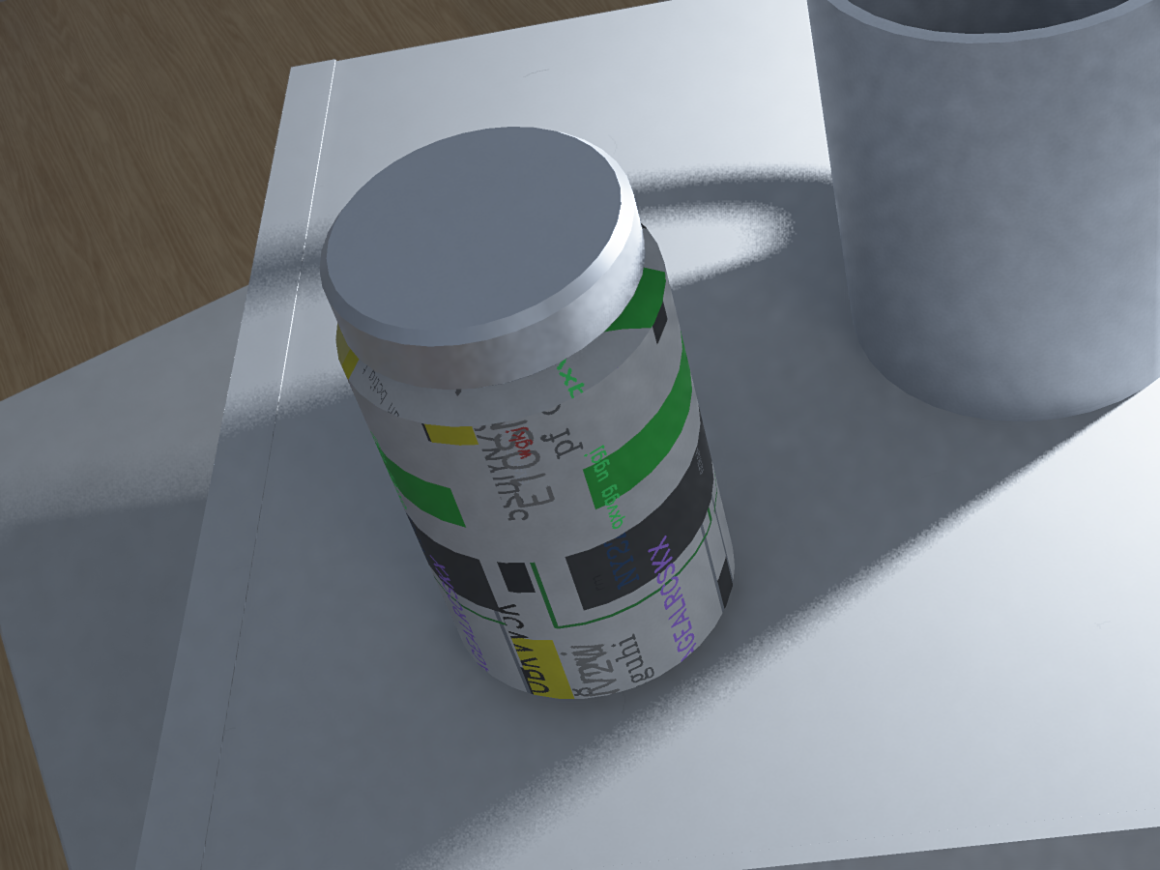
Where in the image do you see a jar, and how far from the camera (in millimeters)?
(534, 406), 321 millimeters

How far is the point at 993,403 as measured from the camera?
41.7cm

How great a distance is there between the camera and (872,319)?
16.80 inches

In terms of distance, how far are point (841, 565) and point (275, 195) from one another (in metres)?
0.229

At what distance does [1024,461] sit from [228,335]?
0.892 meters

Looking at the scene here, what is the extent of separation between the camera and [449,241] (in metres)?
0.328

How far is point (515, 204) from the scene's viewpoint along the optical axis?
331 mm

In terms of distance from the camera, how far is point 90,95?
9.297ft

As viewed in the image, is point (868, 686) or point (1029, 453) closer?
point (868, 686)

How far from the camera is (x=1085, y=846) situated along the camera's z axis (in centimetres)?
34.9

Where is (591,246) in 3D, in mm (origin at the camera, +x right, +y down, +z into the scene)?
(2, -33, 318)

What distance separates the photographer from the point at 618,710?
0.388m

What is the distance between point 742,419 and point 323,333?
0.126 m

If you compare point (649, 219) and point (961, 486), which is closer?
point (961, 486)

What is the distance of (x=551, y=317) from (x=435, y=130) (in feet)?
0.819

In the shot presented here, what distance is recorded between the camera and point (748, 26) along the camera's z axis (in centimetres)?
54.9

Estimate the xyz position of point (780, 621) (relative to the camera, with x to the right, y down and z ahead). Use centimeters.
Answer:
(4.4, 4.1, 39.5)

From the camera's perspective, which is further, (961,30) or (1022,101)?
(961,30)
